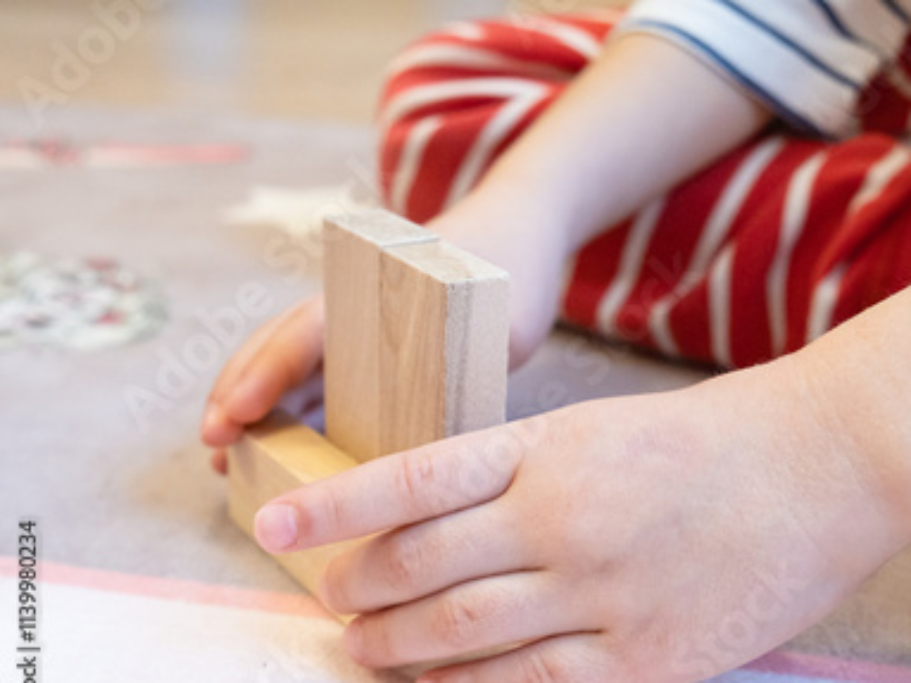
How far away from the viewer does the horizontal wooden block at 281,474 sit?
14.1 inches
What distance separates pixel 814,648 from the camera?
13.9 inches
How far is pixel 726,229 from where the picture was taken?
18.8 inches
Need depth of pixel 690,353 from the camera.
19.2 inches
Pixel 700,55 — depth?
17.9 inches
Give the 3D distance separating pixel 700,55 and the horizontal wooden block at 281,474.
6.5 inches
